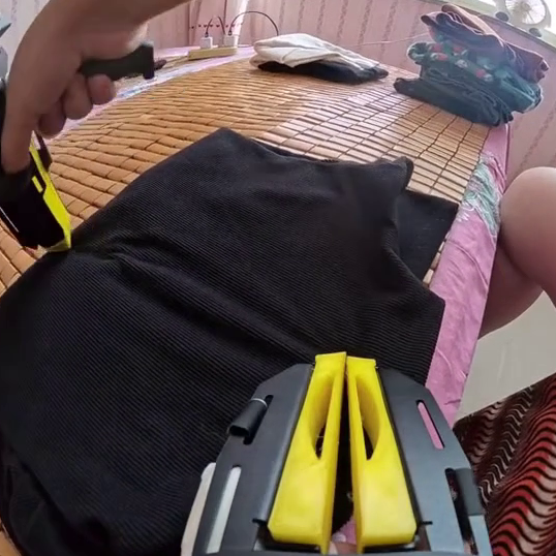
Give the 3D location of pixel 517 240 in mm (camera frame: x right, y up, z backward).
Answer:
(307, 71, -305)

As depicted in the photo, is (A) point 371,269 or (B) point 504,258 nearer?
(A) point 371,269

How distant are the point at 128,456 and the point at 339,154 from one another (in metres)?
0.361

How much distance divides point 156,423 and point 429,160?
0.419m

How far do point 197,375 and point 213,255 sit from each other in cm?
9.1

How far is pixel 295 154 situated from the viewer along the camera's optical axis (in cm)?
33.6

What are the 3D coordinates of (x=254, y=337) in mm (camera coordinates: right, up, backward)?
(-15, -35, -175)

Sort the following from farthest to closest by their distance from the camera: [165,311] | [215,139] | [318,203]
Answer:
[215,139] → [318,203] → [165,311]

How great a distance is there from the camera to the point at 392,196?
0.267m

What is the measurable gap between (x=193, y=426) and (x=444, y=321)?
0.191 m

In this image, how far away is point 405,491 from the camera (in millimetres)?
53

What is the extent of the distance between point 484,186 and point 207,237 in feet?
1.200

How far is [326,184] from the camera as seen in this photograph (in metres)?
0.286

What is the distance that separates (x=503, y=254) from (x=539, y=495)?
318 mm

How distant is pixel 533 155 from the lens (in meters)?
1.011

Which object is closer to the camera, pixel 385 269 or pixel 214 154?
pixel 385 269

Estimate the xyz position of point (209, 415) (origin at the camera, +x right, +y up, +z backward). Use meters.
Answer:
(-0.041, -0.072, -0.148)

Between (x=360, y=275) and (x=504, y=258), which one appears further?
(x=504, y=258)

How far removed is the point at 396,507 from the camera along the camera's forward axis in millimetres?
49

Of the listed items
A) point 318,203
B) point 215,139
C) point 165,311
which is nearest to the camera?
point 165,311

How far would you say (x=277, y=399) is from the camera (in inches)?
3.58

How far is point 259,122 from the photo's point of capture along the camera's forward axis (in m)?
0.432

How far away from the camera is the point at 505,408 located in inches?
12.43
